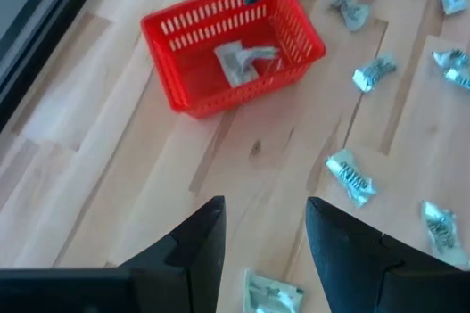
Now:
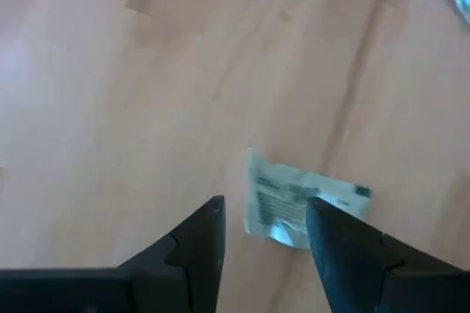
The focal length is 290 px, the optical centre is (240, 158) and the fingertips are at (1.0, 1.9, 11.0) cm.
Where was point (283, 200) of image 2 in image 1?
[262, 294]
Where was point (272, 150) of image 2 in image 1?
[257, 268]
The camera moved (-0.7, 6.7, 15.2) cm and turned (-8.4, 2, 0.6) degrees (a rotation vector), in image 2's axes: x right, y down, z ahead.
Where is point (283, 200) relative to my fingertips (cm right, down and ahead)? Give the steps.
Match in image 1: (262, 294)
Lens distortion: small
Without the rotation = (262, 294) rotated by (8.4, -2, -0.6) degrees = (252, 245)
Parallax in y = 245 - 200 = 45 px
Pixels from centre = 245 - 158 = 87 px
Depth = (focal length * move down - pixels from centre * move ahead) / parallax = (290 * 6.7 - 87 * 15.2) / 45 = (1943 - 1322.4) / 45 = 620.6 / 45 = 13.8 cm
Right of the camera = (x - centre x) * depth / focal length = (283 - 240) * 13.8 / 290 = 2.0 cm
Down from the camera = (y - centre y) * depth / focal length = (200 - 158) * 13.8 / 290 = 2.0 cm
Offset = (right, down, depth) - fingertips = (2.0, 2.0, 13.8) - (1.0, 1.9, 11.0) = (1.0, 0.1, 2.8) cm
Would the fingertips close on that exact spot? no
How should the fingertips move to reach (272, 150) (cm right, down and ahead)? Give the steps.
Match in image 1: (257, 268)
Lens distortion: small
Without the rotation = (257, 268) rotated by (8.4, -2, -0.6) degrees = (247, 221)
Parallax in y = 221 - 150 = 71 px
Pixels from centre = 221 - 158 = 63 px
Depth = (focal length * move down - pixels from centre * move ahead) / parallax = (290 * 6.7 - 63 * 15.2) / 71 = (1943 - 957.6) / 71 = 985.4 / 71 = 13.9 cm
Right of the camera = (x - centre x) * depth / focal length = (272 - 240) * 13.9 / 290 = 1.5 cm
Down from the camera = (y - centre y) * depth / focal length = (150 - 158) * 13.9 / 290 = -0.4 cm
Offset = (right, down, depth) - fingertips = (1.5, -0.4, 13.9) - (1.0, 1.9, 11.0) = (0.5, -2.3, 2.9) cm
Would the fingertips close on that exact spot? no
